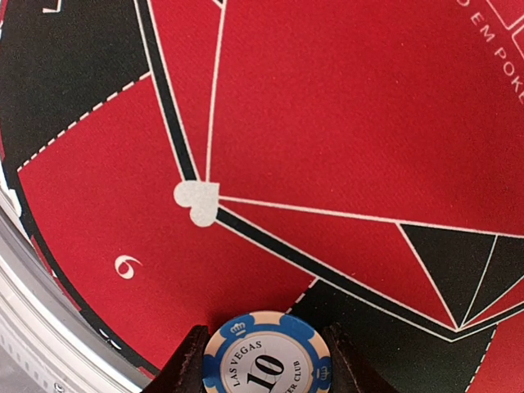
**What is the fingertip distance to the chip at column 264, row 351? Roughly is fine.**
About 0.01 metres straight-line.

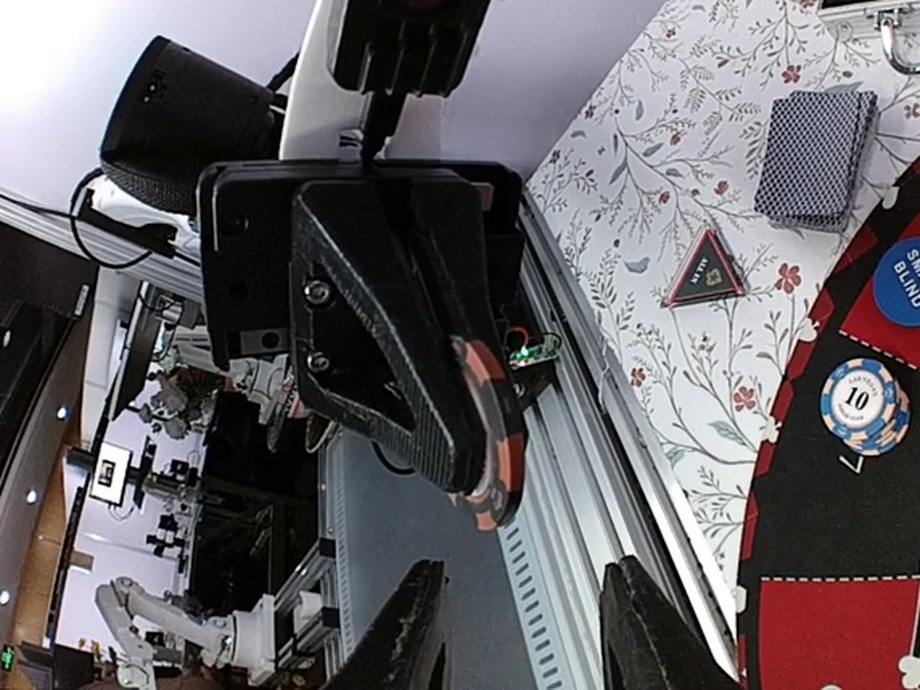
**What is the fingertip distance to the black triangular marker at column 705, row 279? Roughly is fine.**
About 0.30 metres straight-line.

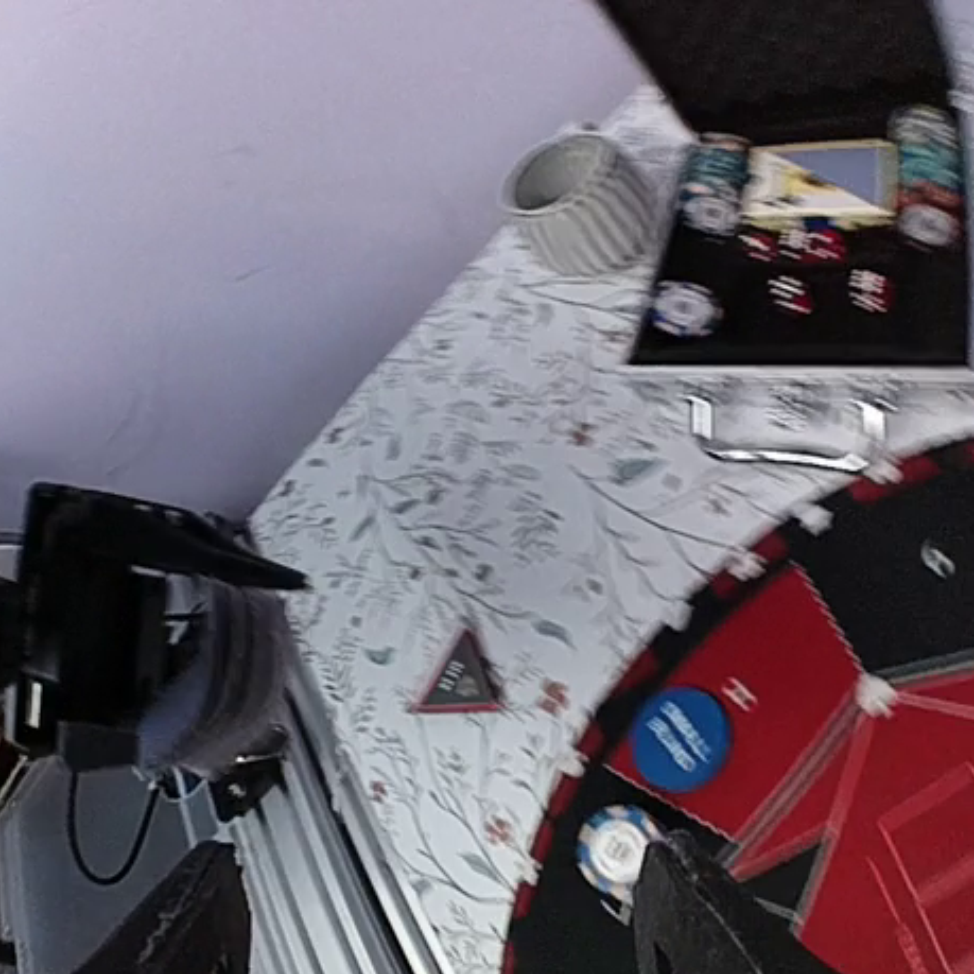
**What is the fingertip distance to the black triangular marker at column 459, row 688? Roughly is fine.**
About 0.32 metres straight-line.

